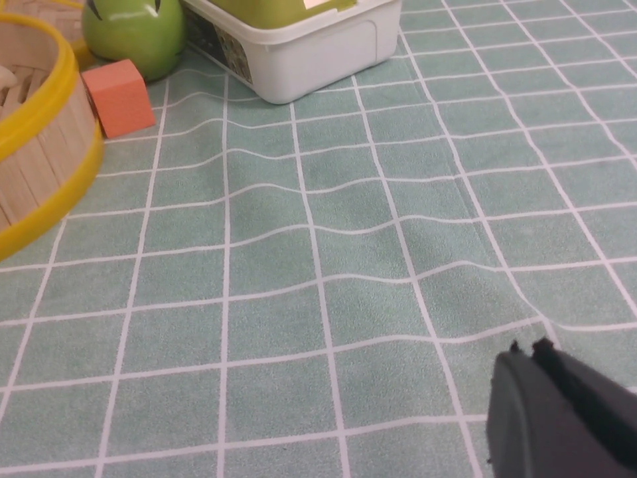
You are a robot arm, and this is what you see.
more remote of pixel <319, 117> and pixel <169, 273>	pixel <319, 117>
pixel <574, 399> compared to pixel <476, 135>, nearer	pixel <574, 399>
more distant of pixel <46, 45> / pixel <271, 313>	pixel <46, 45>
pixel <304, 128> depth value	406 mm
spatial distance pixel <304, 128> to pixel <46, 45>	182 mm
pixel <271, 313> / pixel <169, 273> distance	63 mm
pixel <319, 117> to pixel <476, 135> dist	104 mm
